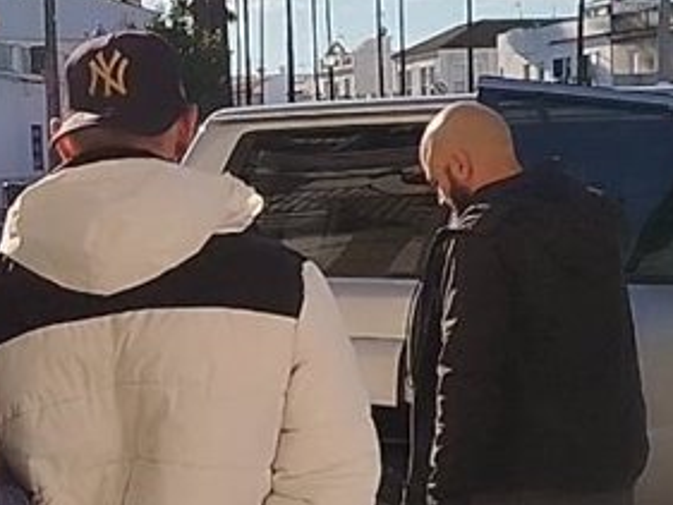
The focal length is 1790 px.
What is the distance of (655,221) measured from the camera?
576cm

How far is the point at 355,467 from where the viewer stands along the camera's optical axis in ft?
8.37

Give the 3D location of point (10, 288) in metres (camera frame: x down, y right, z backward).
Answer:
(0.05, -0.47, -2.59)

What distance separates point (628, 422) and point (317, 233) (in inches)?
75.8

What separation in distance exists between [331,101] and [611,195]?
106 cm

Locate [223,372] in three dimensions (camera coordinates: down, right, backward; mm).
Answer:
(166, -156, -2481)

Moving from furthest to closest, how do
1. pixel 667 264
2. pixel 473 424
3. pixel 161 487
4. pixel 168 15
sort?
pixel 168 15, pixel 667 264, pixel 473 424, pixel 161 487

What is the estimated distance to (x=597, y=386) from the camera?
13.8 feet

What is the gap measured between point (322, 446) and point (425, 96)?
3.68 m

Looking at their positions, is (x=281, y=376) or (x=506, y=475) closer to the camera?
(x=281, y=376)

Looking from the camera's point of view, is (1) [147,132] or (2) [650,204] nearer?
(1) [147,132]

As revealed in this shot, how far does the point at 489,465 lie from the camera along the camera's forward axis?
13.6ft

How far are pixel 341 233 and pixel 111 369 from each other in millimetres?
3471

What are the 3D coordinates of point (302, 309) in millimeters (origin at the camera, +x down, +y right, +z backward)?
(81, -47, -2542)

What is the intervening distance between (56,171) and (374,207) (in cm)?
329

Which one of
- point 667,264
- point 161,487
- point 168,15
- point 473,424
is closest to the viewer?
point 161,487

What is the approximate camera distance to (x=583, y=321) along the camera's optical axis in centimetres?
418

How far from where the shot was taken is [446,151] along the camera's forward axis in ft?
14.2

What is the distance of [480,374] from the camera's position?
415 cm

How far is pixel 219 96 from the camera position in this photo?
4048cm

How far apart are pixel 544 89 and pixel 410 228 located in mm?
685

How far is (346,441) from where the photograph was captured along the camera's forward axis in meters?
2.55

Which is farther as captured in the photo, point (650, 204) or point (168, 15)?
point (168, 15)
